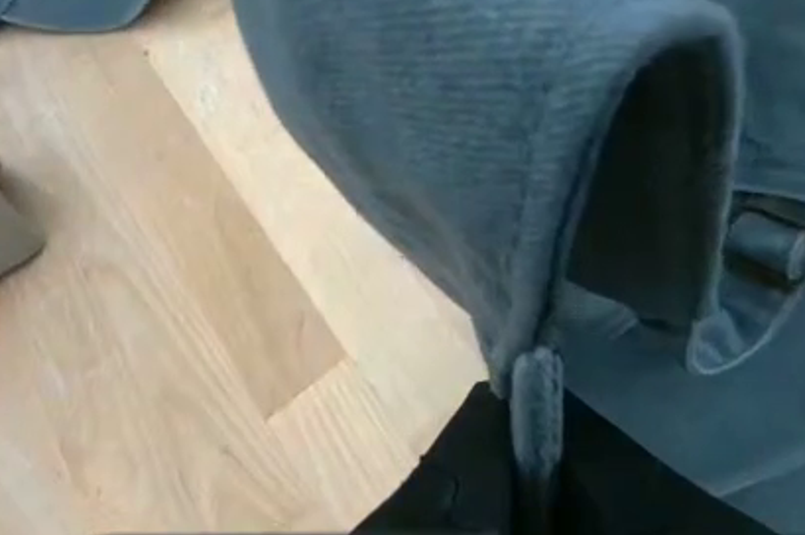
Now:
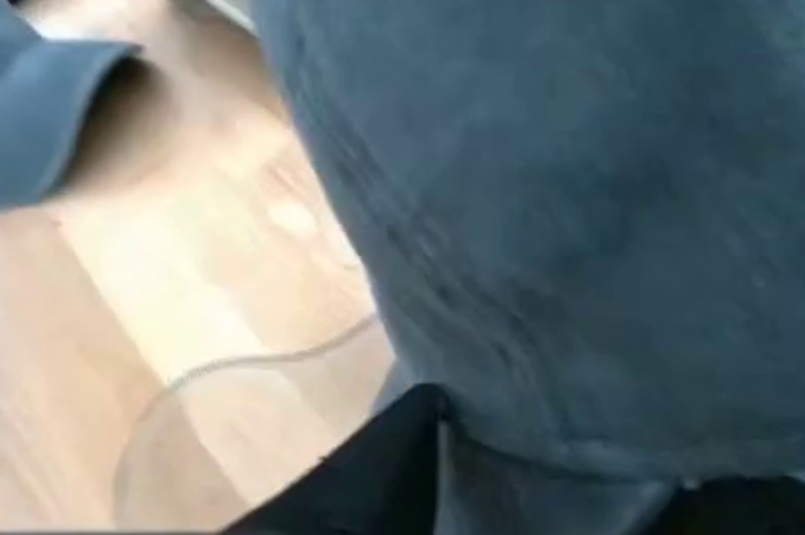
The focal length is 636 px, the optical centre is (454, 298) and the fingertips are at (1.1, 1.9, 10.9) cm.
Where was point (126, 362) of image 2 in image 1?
[221, 194]
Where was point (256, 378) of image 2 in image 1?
[338, 220]
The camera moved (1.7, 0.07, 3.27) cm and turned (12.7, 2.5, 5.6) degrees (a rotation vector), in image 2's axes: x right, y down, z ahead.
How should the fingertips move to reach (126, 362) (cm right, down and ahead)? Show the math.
In image 1: (221, 194)
Lens distortion: small
With the camera's turn undone = (221, 194) rotated by (-12.7, -2.5, -5.6) degrees = (189, 360)
Disparity in x = 189 − 126 = 63 px
Pixels from centre = 189 − 454 = -265 px
Depth = (focal length × move right − pixels from centre × move ahead) / disparity = (636 × 1.7 − (-265) × 3.27) / 63 = (1081.2 − (-866.55)) / 63 = 1947.75 / 63 = 30.9 cm
Right of the camera = (x − centre x) × depth / focal length = (126 − 454) × 30.9 / 636 = -15.9 cm
Down from the camera = (y − centre y) × depth / focal length = (362 − 298) × 30.9 / 636 = 3.1 cm
From the fingertips = (right, down, depth) − fingertips = (-15.9, 3.1, 30.9) − (1.1, 1.9, 10.9) = (-17.0, 1.2, 20.0) cm
Would closing now pinch that exact spot? no
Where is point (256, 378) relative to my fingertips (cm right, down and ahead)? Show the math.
In image 1: (338, 220)
Lens distortion: small
With the camera's turn undone = (338, 220) rotated by (-12.7, -2.5, -5.6) degrees = (309, 375)
Disparity in x = 309 − 256 = 53 px
Pixels from centre = 309 − 454 = -145 px
Depth = (focal length × move right − pixels from centre × move ahead) / disparity = (636 × 1.7 − (-145) × 3.27) / 53 = (1081.2 − (-474.15)) / 53 = 1555.35 / 53 = 29.3 cm
Right of the camera = (x − centre x) × depth / focal length = (256 − 454) × 29.3 / 636 = -9.1 cm
Down from the camera = (y − centre y) × depth / focal length = (378 − 298) × 29.3 / 636 = 3.7 cm
From the fingertips = (right, down, depth) − fingertips = (-9.1, 3.7, 29.3) − (1.1, 1.9, 10.9) = (-10.2, 1.8, 18.4) cm
Would closing now pinch that exact spot? no
